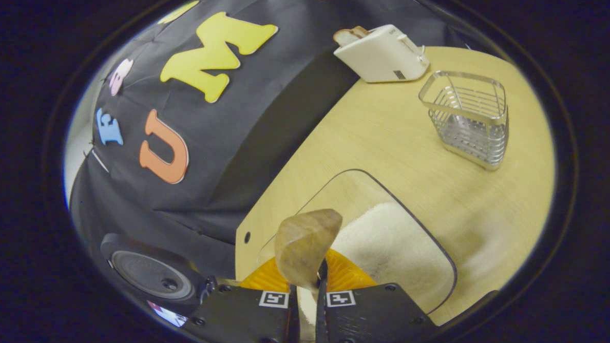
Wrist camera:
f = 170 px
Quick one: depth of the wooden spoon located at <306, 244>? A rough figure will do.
79 mm.
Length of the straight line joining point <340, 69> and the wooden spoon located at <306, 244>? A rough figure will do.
I get 585 mm.
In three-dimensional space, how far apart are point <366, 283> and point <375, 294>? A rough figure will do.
Looks like 19 mm.
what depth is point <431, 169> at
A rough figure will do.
Roughly 198 mm.
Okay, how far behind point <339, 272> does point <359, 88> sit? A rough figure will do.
That's about 397 mm.
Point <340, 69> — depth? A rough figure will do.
Roughly 457 mm.
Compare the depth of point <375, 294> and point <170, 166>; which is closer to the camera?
It's point <375, 294>.
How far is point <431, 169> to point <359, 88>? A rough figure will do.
My estimate is 426 mm.
